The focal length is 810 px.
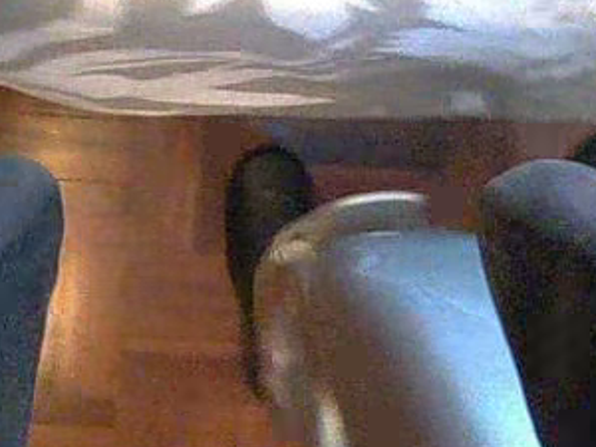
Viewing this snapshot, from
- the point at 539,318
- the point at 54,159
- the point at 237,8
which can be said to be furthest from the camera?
the point at 54,159

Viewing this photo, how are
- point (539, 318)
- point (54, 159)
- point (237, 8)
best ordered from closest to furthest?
point (539, 318)
point (237, 8)
point (54, 159)

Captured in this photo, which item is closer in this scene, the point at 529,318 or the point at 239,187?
the point at 529,318

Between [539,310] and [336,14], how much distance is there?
0.531ft

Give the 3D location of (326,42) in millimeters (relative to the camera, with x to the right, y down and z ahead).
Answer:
(8, -57, 250)

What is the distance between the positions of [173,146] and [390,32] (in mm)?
396

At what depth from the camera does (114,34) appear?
237 millimetres

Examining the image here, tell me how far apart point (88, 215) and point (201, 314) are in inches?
4.79

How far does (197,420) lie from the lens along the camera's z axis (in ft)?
2.196

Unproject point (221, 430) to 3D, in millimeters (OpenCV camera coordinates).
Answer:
(-65, 169, 673)

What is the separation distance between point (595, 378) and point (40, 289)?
0.059 meters

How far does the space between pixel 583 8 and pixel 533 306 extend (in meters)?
0.174

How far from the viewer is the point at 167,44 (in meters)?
0.245

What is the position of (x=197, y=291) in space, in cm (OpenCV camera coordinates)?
(-8.3, 5.4, 64.8)

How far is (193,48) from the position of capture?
0.247m

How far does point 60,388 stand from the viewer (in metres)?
0.655

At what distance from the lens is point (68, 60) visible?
10.40 inches

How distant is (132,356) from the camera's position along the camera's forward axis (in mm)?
652

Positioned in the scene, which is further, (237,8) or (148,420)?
(148,420)

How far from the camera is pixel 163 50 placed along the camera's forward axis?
9.72 inches

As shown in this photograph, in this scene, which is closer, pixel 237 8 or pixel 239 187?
pixel 237 8

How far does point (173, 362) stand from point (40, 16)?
0.461m

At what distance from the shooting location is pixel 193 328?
0.653m
